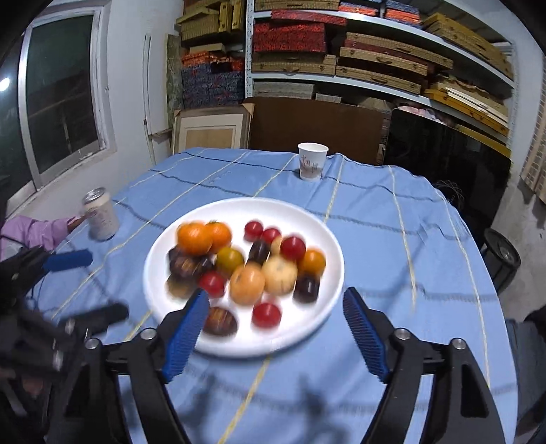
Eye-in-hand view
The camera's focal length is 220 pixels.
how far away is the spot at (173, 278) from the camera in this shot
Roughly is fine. around 23 centimeters
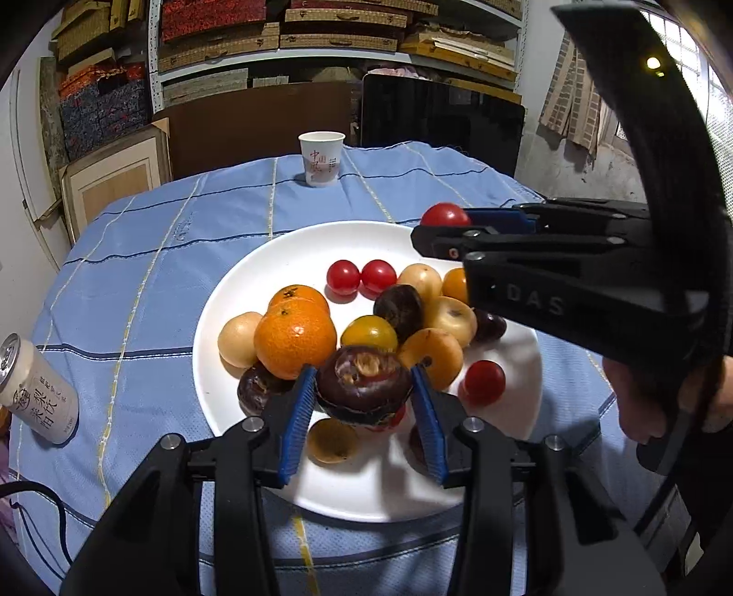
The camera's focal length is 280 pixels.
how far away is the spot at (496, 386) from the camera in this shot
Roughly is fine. around 17 centimeters
